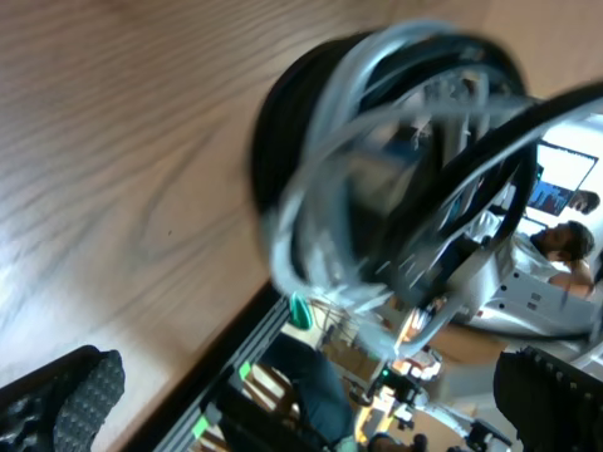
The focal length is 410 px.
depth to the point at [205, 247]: 30.0 centimeters
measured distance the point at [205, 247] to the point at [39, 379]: 22.6 centimeters
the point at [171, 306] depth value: 29.5 centimeters
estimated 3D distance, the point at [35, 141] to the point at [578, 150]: 299.7 centimeters
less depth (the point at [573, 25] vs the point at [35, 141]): the point at [35, 141]
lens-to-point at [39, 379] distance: 7.5 centimeters
